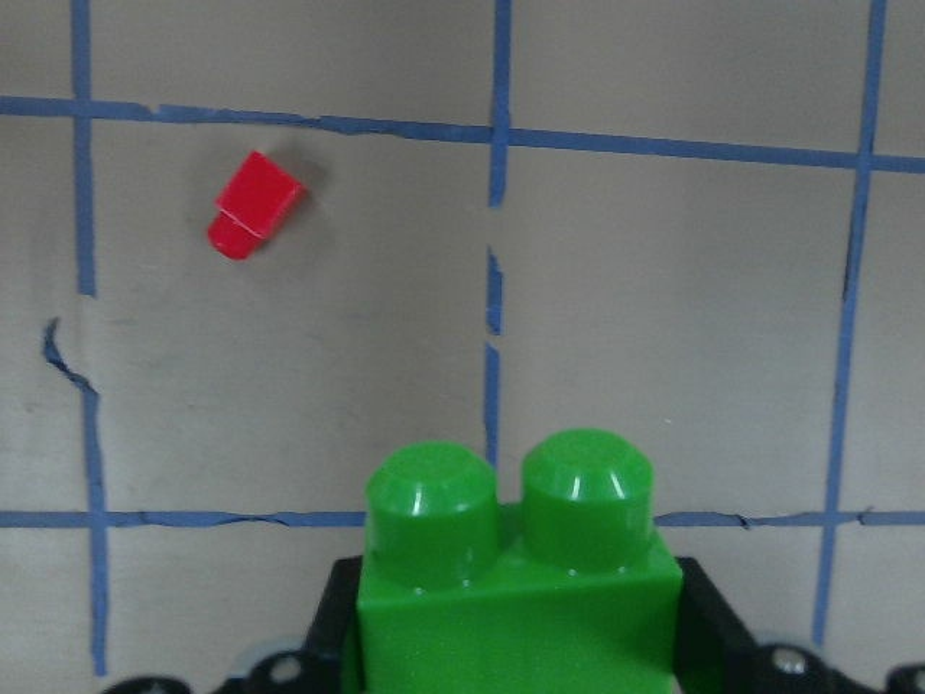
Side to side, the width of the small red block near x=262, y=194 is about 34 mm.
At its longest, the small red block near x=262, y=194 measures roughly 58 mm.
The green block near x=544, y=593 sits 129 mm from the camera.
